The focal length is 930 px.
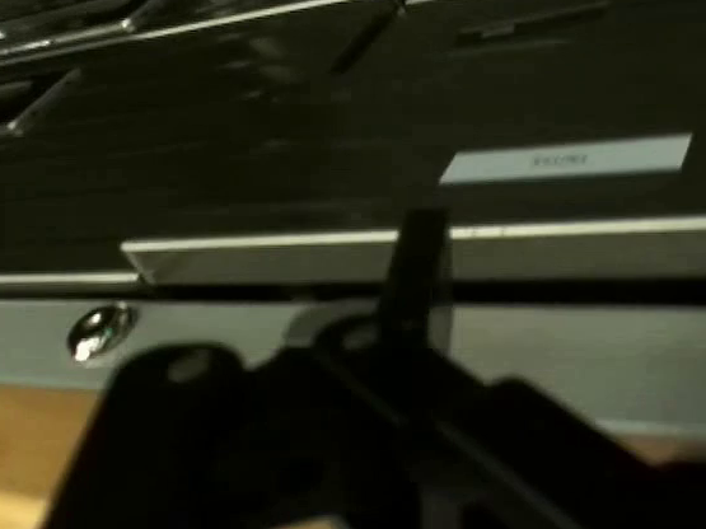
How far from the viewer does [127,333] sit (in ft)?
0.952

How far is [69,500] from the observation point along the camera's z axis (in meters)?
0.093

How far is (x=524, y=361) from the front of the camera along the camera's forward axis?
0.202 metres

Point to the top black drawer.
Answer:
(585,82)

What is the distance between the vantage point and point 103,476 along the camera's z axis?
0.097 metres

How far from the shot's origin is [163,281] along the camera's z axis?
32.1cm

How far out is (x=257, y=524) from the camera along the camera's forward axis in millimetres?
120

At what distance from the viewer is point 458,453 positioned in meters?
0.091

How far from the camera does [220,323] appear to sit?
0.883ft

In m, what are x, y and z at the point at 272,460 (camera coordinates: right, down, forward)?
(-0.009, 0.024, 0.119)
